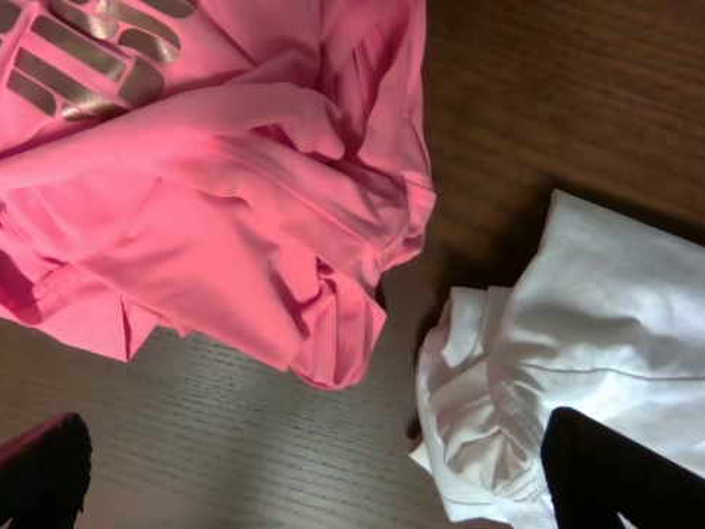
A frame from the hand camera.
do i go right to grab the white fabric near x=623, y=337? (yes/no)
Yes.
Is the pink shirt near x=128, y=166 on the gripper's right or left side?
Left.
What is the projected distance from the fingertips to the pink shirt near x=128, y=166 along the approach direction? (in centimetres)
14.1 centimetres.
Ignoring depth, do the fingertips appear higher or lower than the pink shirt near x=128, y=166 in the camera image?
Lower.
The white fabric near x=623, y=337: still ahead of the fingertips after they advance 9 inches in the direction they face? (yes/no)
No.
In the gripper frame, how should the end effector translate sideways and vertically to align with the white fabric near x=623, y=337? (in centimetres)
15.5 centimetres right / 6.0 centimetres down.
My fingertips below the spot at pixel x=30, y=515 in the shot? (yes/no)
No.
